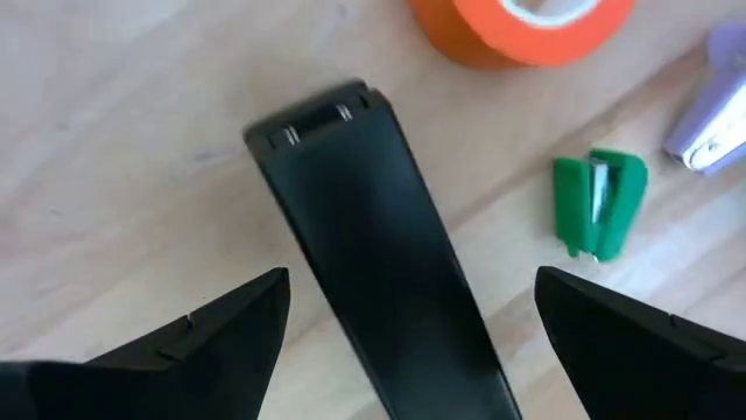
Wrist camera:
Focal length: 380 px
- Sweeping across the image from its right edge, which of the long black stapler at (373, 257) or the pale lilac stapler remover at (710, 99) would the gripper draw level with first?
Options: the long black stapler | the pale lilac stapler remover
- the pale lilac stapler remover
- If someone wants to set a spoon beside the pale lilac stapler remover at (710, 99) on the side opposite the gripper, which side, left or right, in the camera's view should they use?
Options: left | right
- right
